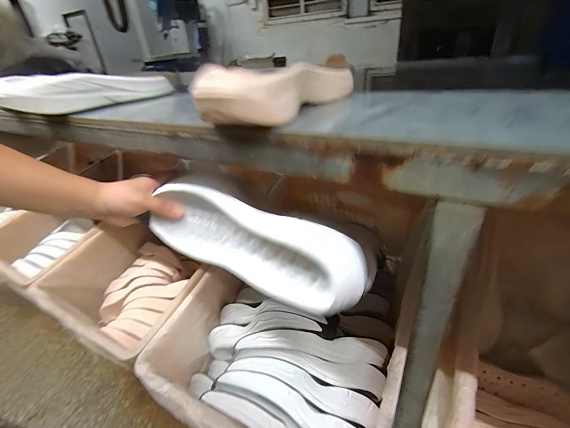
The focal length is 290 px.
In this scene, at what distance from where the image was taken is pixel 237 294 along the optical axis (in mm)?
782

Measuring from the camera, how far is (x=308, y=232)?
0.306m

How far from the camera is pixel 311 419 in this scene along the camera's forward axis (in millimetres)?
511

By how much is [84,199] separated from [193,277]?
357mm

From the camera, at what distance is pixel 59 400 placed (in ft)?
3.323

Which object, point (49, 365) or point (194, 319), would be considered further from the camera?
point (49, 365)

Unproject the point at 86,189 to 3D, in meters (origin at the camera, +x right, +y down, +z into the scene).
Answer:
(-0.256, -0.032, 0.376)

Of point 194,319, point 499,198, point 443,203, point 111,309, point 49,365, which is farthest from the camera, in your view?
point 49,365

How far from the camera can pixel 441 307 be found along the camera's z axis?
0.799 ft

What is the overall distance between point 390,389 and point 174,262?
0.686 metres

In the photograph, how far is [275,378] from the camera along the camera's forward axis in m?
0.518

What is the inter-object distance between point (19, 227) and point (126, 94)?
932 mm

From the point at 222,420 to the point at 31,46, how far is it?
177.7cm

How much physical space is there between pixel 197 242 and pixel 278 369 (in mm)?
297

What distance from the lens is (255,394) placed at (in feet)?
1.658

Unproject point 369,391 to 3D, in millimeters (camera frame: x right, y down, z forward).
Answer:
(159, 336, 550)

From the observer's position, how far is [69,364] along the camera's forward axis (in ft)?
3.718

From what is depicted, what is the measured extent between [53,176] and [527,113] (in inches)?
21.89

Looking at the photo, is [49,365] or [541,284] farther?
[49,365]

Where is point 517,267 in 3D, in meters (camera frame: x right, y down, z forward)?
(0.599, 0.138, 0.748)

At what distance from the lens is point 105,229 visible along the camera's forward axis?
95.8 centimetres

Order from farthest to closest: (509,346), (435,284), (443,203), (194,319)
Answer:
(509,346)
(194,319)
(435,284)
(443,203)

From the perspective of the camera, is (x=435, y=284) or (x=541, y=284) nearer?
(x=435, y=284)
